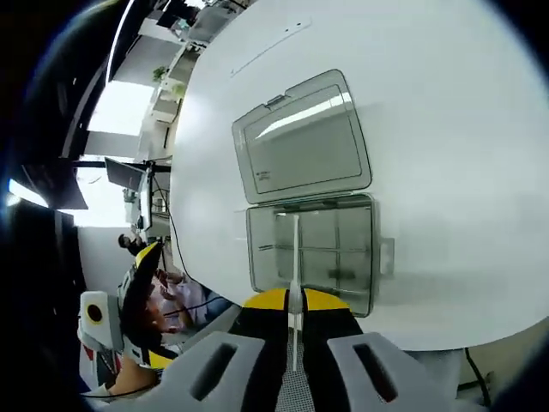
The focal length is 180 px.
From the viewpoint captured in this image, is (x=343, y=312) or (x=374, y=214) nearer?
(x=343, y=312)

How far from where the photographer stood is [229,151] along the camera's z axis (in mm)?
360

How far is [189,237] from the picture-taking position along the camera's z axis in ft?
1.655

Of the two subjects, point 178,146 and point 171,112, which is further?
point 171,112

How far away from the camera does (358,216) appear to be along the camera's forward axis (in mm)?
192

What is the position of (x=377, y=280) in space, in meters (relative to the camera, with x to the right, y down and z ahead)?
(0.098, 0.080, 0.173)

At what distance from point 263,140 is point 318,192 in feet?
0.314

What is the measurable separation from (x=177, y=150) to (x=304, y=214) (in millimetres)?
701

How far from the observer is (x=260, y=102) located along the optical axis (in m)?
0.305

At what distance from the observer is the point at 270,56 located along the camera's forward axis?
29.7cm

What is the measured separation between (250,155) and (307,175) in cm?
8.7

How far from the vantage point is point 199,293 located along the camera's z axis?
1024mm

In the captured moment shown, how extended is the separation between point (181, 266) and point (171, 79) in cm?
375.4

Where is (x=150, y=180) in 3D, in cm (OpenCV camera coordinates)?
(-62.5, -12.5, 63.6)

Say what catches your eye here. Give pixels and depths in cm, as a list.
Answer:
- case lid [302,141]: 18.4 cm

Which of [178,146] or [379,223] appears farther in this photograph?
[178,146]

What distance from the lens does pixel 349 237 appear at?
0.651ft

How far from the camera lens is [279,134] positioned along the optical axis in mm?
197
